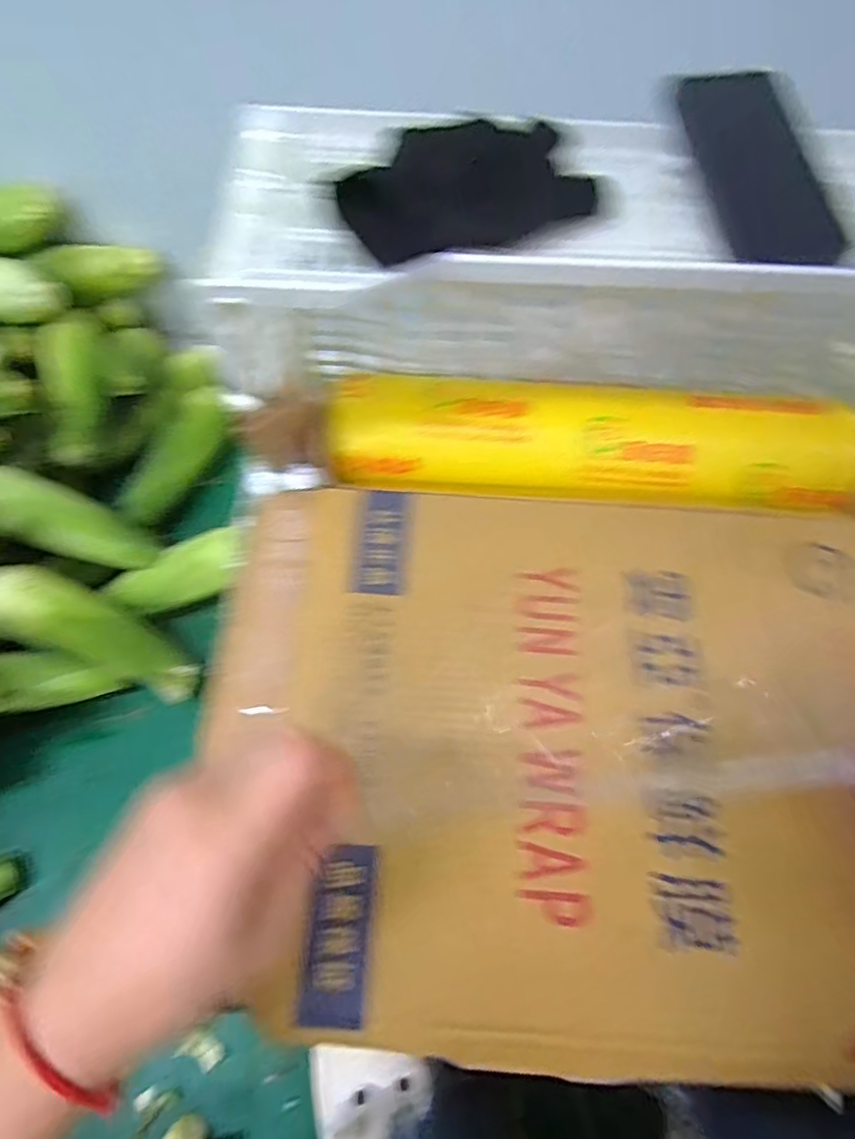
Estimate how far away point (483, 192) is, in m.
0.33
